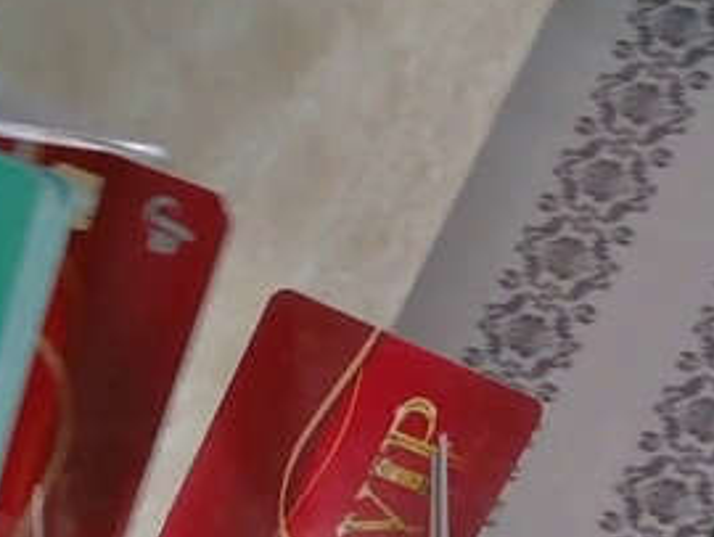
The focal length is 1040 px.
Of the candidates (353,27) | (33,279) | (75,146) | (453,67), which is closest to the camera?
(33,279)

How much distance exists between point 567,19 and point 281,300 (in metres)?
0.626

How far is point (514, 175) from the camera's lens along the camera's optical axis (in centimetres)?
73.7

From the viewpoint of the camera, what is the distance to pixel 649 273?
701 millimetres

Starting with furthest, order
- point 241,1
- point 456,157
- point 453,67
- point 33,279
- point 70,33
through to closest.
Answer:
point 456,157 > point 453,67 > point 241,1 > point 70,33 > point 33,279

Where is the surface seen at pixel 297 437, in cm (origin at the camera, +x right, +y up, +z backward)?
(-1.0, -2.9, -17.9)

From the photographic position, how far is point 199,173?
357mm

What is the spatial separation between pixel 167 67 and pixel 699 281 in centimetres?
47.8

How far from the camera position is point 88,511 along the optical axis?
208 mm

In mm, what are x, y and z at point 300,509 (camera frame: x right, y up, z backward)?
(-10, -42, -180)

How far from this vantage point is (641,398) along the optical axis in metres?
0.683

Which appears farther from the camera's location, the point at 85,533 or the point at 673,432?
the point at 673,432

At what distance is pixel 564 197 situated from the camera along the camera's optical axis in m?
0.727

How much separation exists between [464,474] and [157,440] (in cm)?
6.4

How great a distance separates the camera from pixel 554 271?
71.7 centimetres

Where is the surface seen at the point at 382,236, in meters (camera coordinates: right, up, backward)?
(0.014, 0.016, -0.563)

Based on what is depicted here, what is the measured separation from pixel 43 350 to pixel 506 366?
537 mm

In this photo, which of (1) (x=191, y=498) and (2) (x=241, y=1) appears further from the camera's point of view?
(2) (x=241, y=1)

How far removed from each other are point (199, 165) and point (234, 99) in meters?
0.025

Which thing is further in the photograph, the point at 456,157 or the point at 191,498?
the point at 456,157

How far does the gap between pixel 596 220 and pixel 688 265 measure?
7.0 cm

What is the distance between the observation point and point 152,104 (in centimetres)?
31.5

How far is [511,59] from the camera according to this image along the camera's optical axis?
65.3cm
